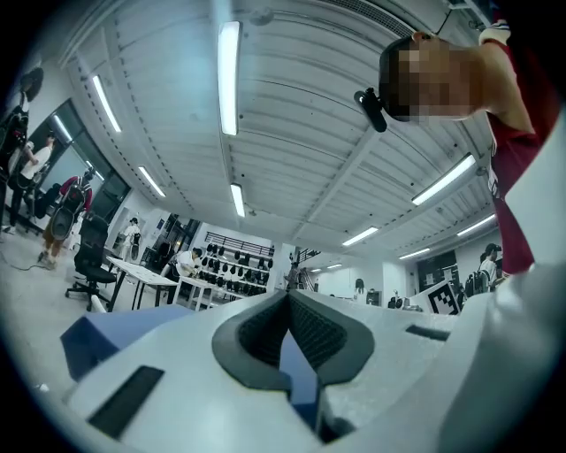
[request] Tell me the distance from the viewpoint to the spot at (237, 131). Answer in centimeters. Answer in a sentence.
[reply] The spot at (237, 131) has a depth from the camera of 142.0 centimeters.
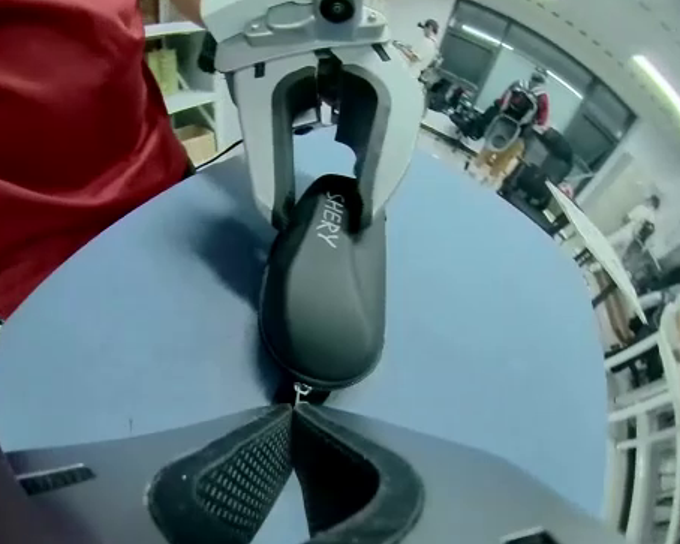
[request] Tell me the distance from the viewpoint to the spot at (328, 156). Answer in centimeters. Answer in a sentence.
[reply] The spot at (328, 156) has a depth from the camera of 29.9 centimeters.
